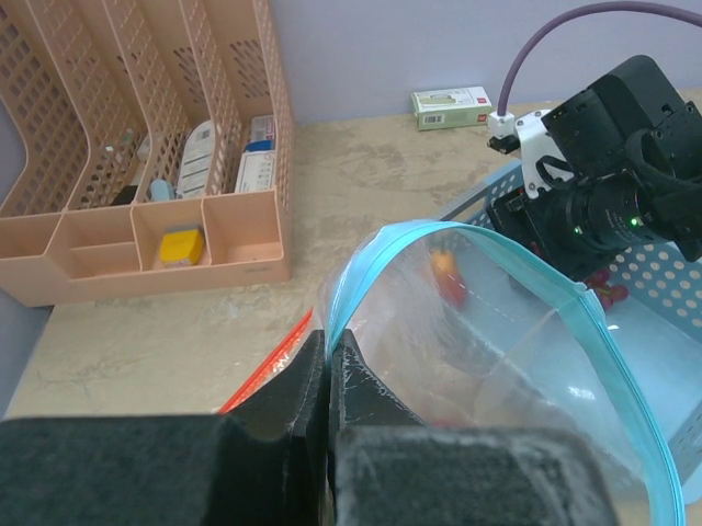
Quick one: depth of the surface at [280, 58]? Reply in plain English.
The camera sees the surface at [280, 58] at a depth of 60.1 centimetres.

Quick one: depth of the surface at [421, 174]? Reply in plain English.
The camera sees the surface at [421, 174] at a depth of 60.0 centimetres.

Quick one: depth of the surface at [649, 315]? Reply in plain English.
The camera sees the surface at [649, 315] at a depth of 44.1 centimetres.

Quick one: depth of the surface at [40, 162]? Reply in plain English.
The camera sees the surface at [40, 162] at a depth of 55.0 centimetres.

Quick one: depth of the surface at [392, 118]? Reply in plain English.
The camera sees the surface at [392, 118] at a depth of 68.5 centimetres.

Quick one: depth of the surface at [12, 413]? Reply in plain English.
The camera sees the surface at [12, 413] at a depth of 43.2 centimetres.

